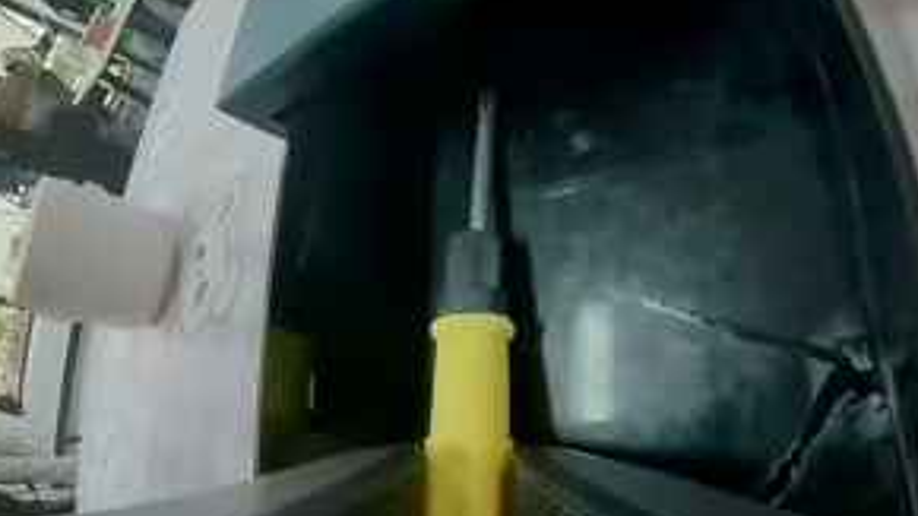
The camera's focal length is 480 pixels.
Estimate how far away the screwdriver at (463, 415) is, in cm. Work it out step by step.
Actual size ≈ 1.7 cm
Endpoints: (430, 415), (506, 416)
Size in the image = √((506 − 430)² + (416 − 415)²) = 76 px
Distance from the camera = focal length × actual size ÷ size in the image = 480 × 1.7 ÷ 76 = 10.7 cm
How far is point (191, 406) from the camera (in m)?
0.227
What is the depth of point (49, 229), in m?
0.216
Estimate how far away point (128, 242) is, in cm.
25.5
